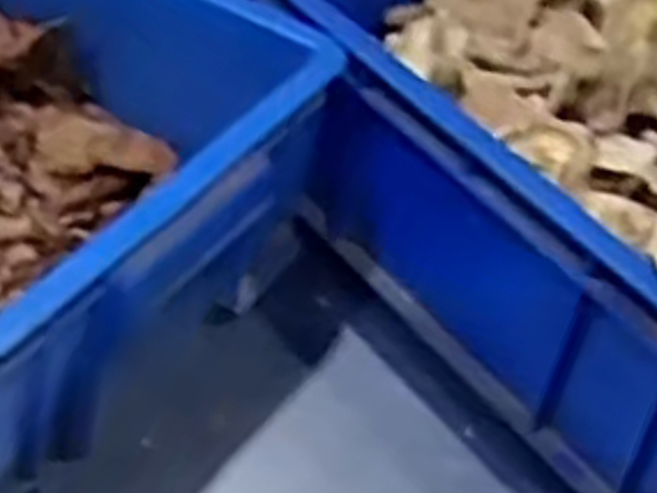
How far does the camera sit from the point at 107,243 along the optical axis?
522 millimetres

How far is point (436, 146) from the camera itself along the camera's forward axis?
610 millimetres

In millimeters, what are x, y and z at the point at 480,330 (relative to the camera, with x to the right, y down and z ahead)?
(71, 39, 647)

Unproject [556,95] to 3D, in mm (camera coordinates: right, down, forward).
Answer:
(111, -74, 671)

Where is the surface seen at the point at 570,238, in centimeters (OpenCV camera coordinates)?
(9.6, -0.3, 55.0)

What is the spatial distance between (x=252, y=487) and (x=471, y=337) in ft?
0.435

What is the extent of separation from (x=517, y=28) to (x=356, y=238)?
0.133 m

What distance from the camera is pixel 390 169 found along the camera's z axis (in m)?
0.652

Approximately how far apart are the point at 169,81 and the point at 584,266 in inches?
9.48

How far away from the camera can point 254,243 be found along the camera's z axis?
2.215 feet

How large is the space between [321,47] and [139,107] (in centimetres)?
12.3

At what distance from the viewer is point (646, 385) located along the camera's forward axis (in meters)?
0.576

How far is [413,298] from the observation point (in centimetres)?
67.0

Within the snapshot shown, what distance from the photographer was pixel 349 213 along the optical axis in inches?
27.24

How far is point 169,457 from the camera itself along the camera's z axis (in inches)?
23.47

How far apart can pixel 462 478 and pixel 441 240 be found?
4.33 inches

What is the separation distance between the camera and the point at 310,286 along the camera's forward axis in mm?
689
